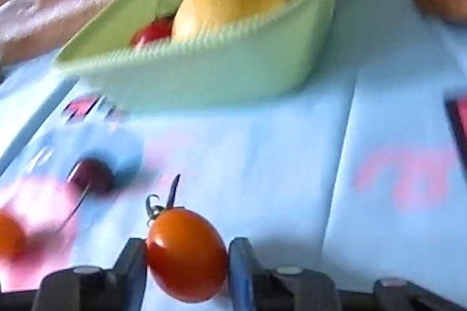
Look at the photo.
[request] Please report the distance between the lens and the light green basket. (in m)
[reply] 0.225 meters
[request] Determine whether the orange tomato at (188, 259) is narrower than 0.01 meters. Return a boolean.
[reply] false
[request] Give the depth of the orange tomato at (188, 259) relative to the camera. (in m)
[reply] 0.131 meters
